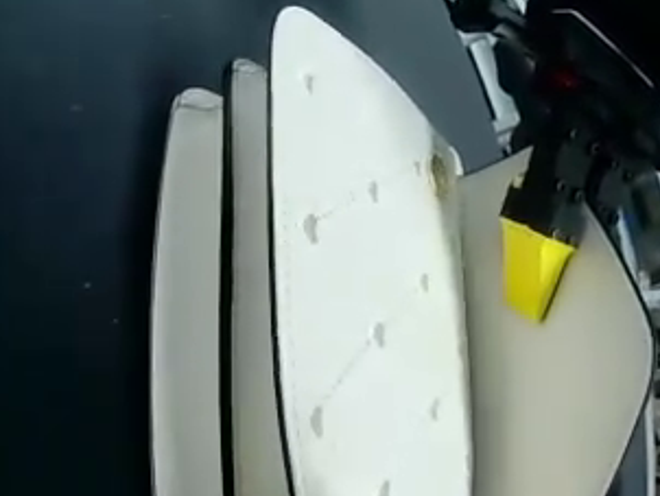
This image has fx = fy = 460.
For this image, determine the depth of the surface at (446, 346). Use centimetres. Roughly 17.6cm from the viewpoint.
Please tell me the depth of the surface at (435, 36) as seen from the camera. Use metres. I'd say 0.469m.
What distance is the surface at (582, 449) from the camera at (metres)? It's roughly 0.141m from the lens.
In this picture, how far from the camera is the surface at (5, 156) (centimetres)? 12.2cm or so.
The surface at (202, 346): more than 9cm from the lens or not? Yep
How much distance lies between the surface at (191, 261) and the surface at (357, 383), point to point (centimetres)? I get 7.0cm.
